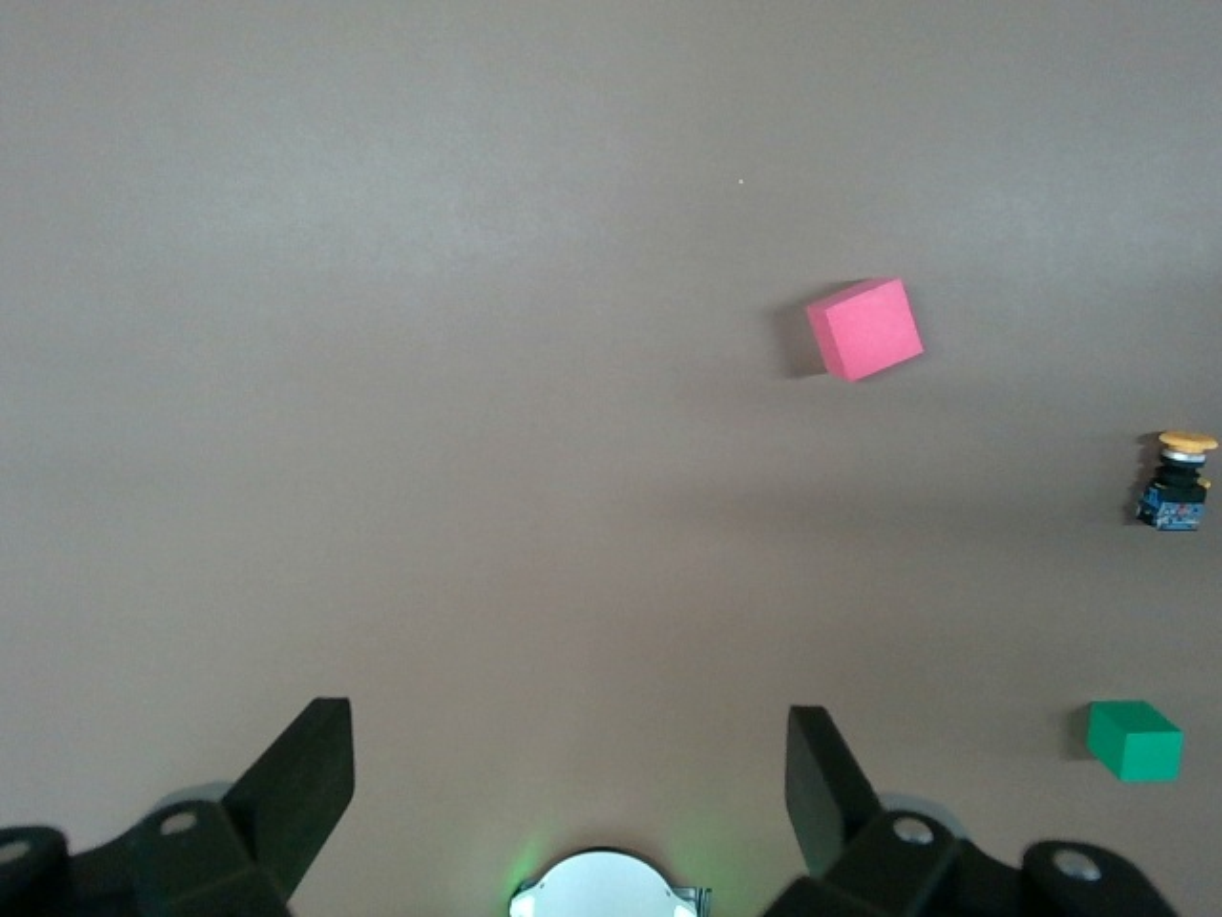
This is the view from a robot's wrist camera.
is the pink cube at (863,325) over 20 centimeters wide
nope
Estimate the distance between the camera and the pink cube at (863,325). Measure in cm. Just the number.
54.8
